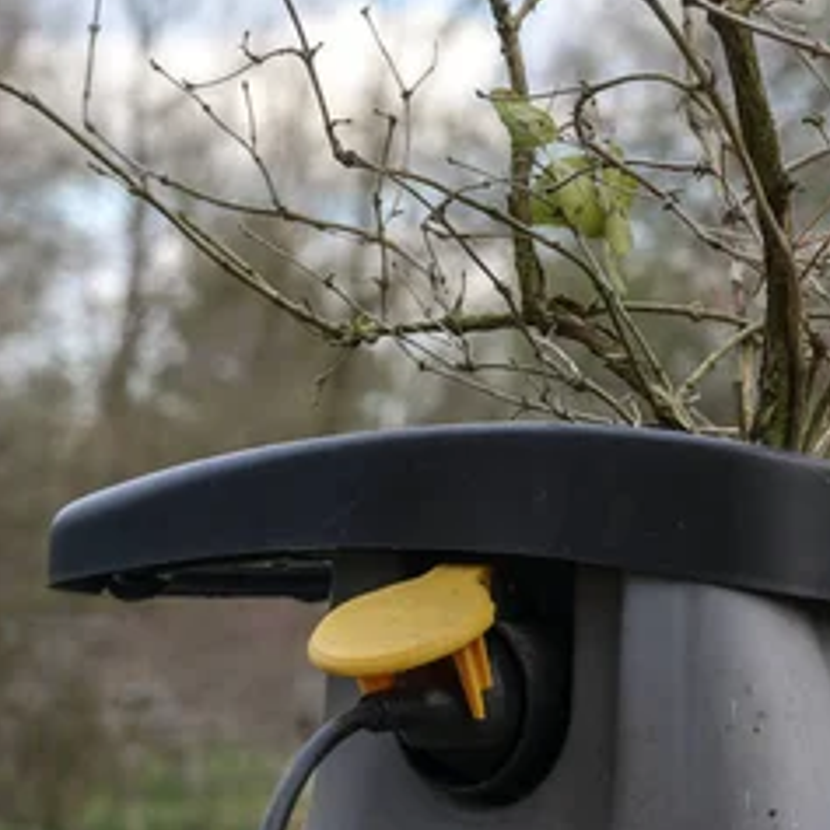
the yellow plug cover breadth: 6 centimeters
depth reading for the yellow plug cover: 100 centimeters
